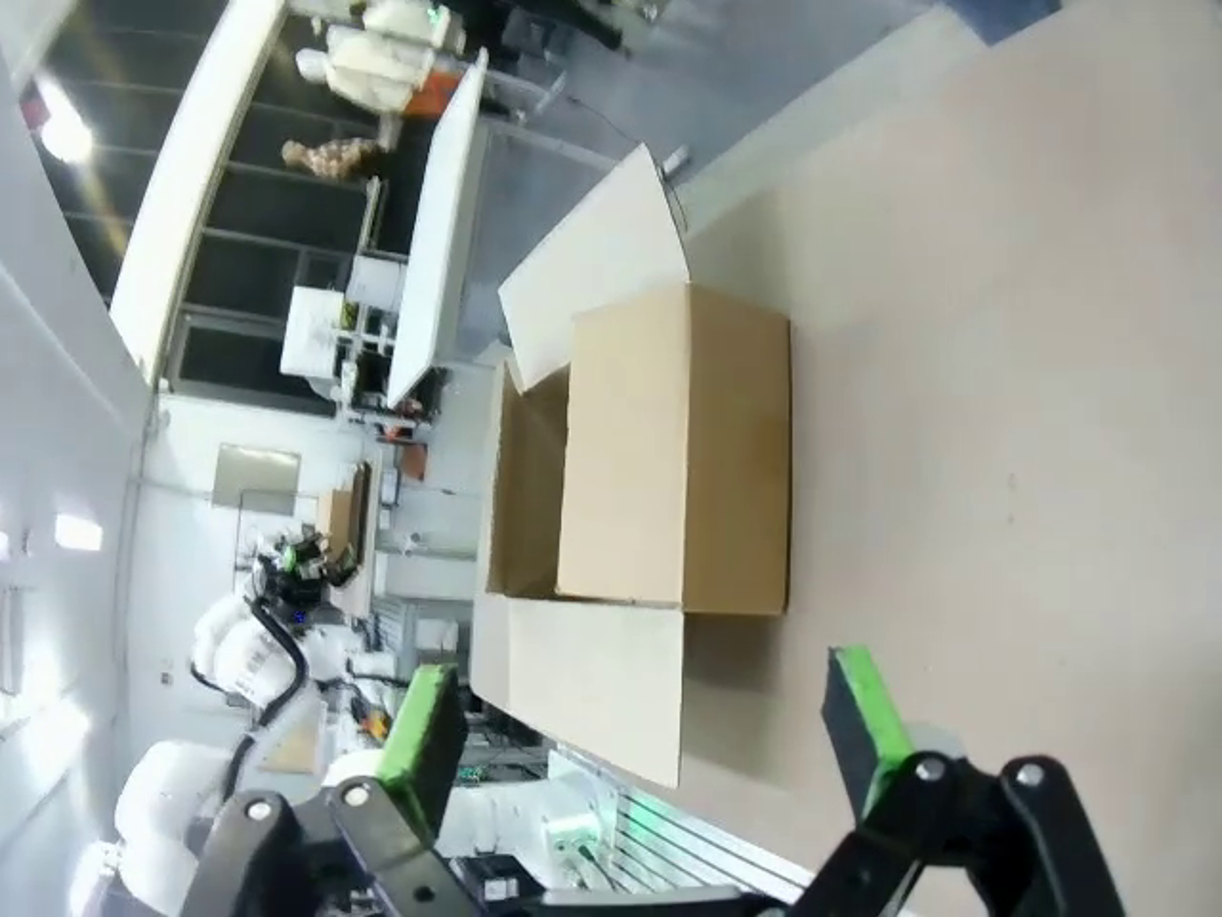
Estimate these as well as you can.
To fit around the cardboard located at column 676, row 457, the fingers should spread 178 mm.
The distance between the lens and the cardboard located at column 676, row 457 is 487 mm.
